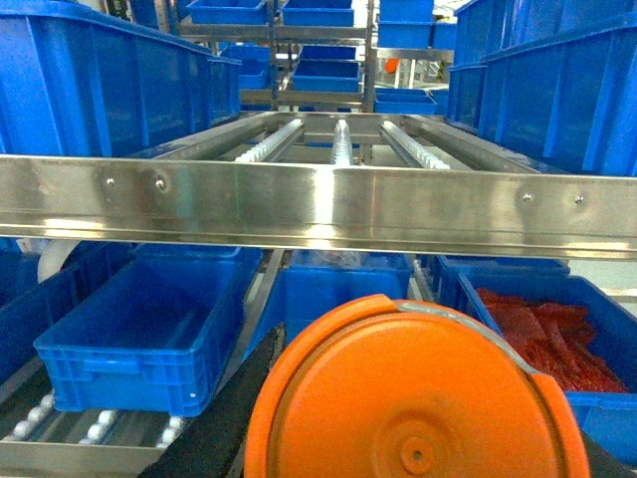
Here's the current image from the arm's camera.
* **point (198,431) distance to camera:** 6.5 centimeters
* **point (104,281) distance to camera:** 126.5 centimeters
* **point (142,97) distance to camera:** 54.3 centimeters
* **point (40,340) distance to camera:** 76.7 centimeters
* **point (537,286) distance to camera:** 110.3 centimeters
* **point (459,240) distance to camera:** 46.5 centimeters
